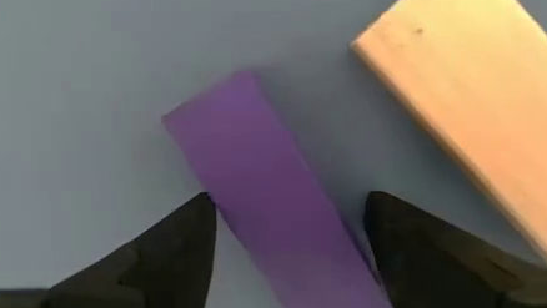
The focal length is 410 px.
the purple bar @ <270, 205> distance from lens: 101 mm
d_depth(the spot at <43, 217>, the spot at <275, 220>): 23 mm
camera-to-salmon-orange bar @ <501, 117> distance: 93 mm
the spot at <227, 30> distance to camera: 108 mm
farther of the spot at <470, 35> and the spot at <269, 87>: the spot at <269, 87>
